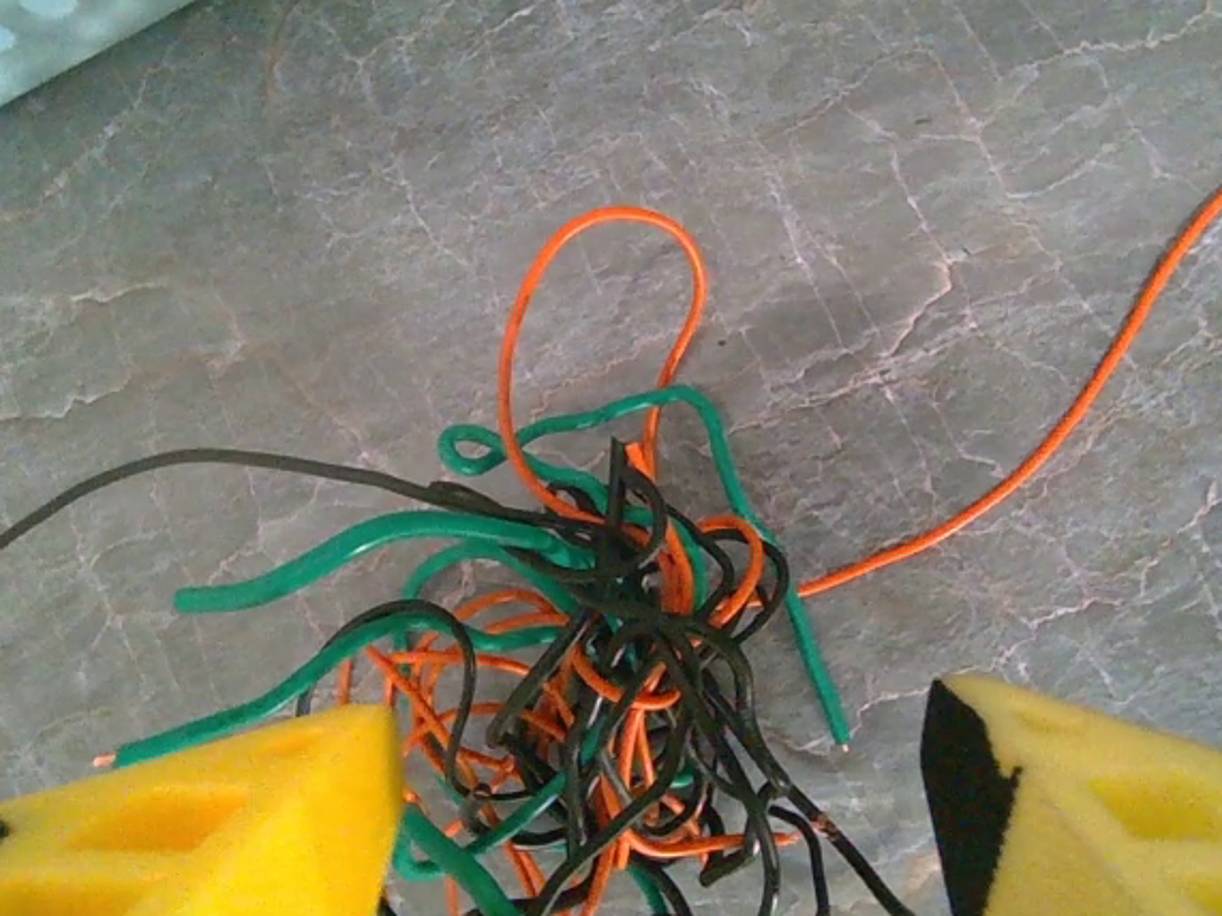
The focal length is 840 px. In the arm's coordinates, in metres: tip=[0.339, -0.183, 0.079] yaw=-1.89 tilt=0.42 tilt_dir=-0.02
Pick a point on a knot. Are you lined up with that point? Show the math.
Knot: at (617, 645)
Going straight down, the gripper lands at: (697, 611)
Offset right in the image: about -0.012 m
Offset up in the image: about -0.004 m
Image right, in the arm's axes = (cos(yaw), sin(yaw)) = (cos(-1.89), sin(-1.89)) = (-0.314, -0.949)
Image up, in the arm's axes = (-sin(yaw), cos(yaw)) = (0.949, -0.314)
Move = offset right * image right + offset up * image up = -0.012 * (-0.314, -0.949) + (-0.004) * (0.949, -0.314) = (0.000, 0.013) m
New position = tip + move = (0.339, -0.183) + (0.000, 0.013) = (0.339, -0.170) m
Length of the move = sqrt(0.000^2 + 0.013^2) = 0.013 m
Lined up (within 0.02 m)? 0.013 < 0.02, so yes
